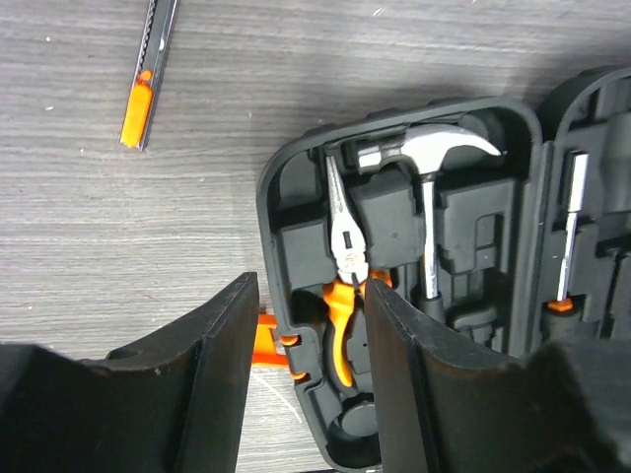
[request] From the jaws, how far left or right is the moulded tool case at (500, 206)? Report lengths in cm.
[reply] right 10.1
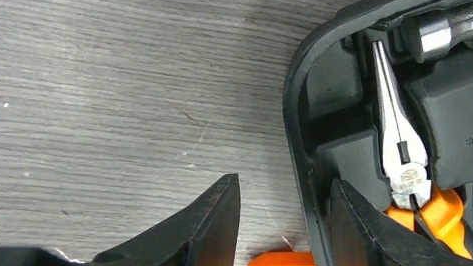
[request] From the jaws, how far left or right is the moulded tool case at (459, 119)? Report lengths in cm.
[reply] right 6.6
